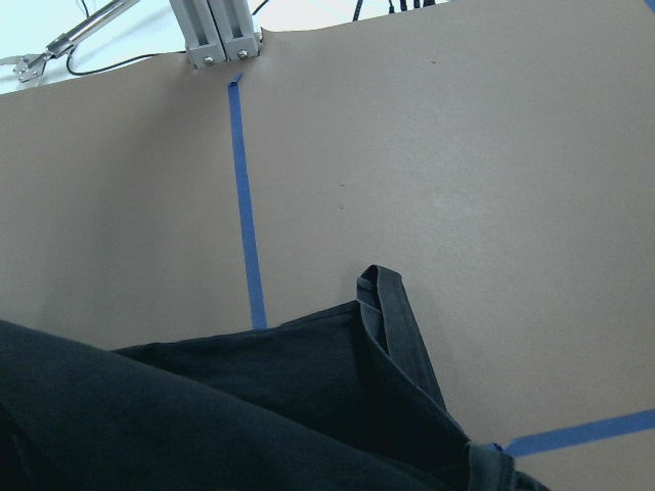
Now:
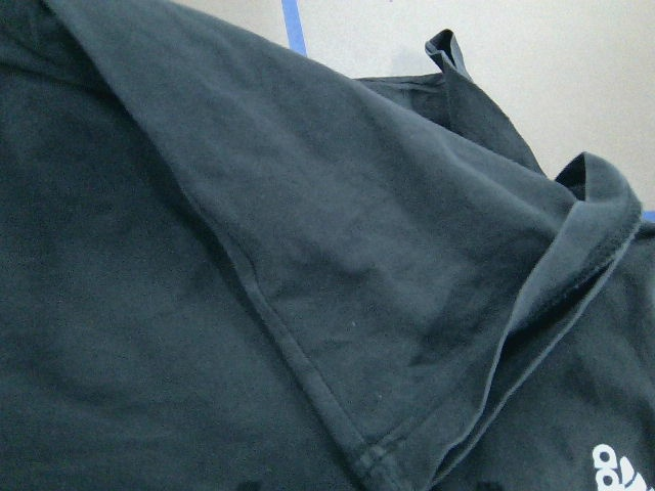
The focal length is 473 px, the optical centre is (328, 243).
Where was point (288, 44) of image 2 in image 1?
[247, 285]
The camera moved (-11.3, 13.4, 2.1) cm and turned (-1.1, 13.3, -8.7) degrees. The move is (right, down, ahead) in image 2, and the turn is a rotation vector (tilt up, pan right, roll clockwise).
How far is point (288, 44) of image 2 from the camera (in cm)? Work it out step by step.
Same point in image 1: (247, 285)
Lens distortion: small
With the camera's turn undone = (247, 285) rotated by (1.1, -13.3, 8.7) degrees = (122, 256)
Shift in y = 256 - 44 = 212 px
Pixels from centre = 256 - 243 = 13 px
Depth = (focal length * move down - pixels from centre * move ahead) / shift = (473 * 13.4 - 13 * 2.1) / 212 = (6338.2 - 27.3) / 212 = 6310.9 / 212 = 29.8 cm
